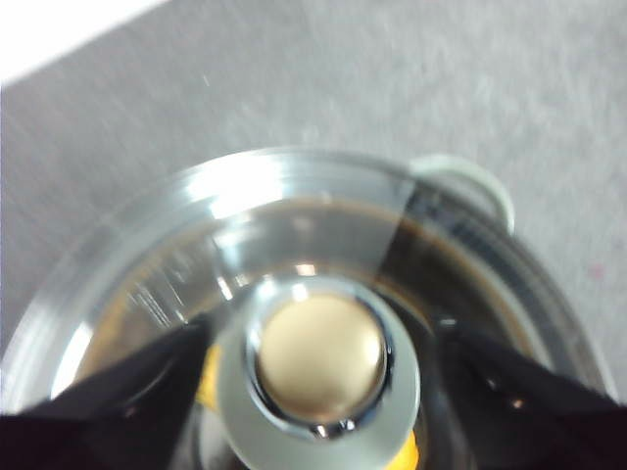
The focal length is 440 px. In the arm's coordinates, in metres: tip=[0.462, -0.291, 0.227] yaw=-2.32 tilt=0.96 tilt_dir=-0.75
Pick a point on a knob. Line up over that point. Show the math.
Knob: pixel (321, 357)
Going straight down, the gripper lands at: (320, 329)
Offset right in the image ≈ 0.000 m
Offset up in the image ≈ -0.008 m
Image right, in the arm's axes = (cos(yaw), sin(yaw)) = (cos(-2.32), sin(-2.32)) = (-0.681, -0.732)
Image up, in the arm's axes = (-sin(yaw), cos(yaw)) = (0.732, -0.681)
Move = offset right × image right + offset up × image up = 0.000 × (-0.681, -0.732) + (-0.008) × (0.732, -0.681) = (-0.006, 0.005) m
New position = tip + move = (0.462, -0.291) + (-0.006, 0.005) = (0.456, -0.286) m
Distance to move = √((-0.006)² + 0.005²) = 0.008 m
Lined up to begin with (within 0.02 m)? 0.008 < 0.02, so yes
